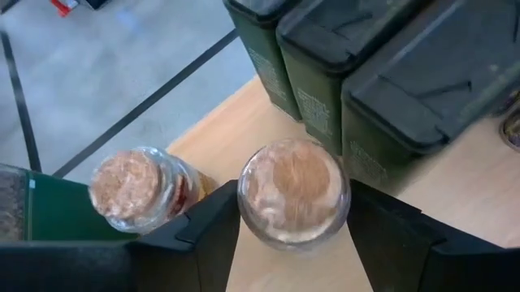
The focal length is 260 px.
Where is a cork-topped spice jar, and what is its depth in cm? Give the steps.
Pixel: (293, 185)
Edges: (265, 147), (320, 242)
Apparent size = √((320 − 265)² + (242 − 147)²) = 110 px
Actual size ≈ 3.6 cm
Distance = focal length × actual size / apparent size = 260 × 3.6 / 110 = 8.5 cm
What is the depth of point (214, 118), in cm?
18.2
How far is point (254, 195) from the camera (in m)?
0.089
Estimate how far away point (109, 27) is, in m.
1.856
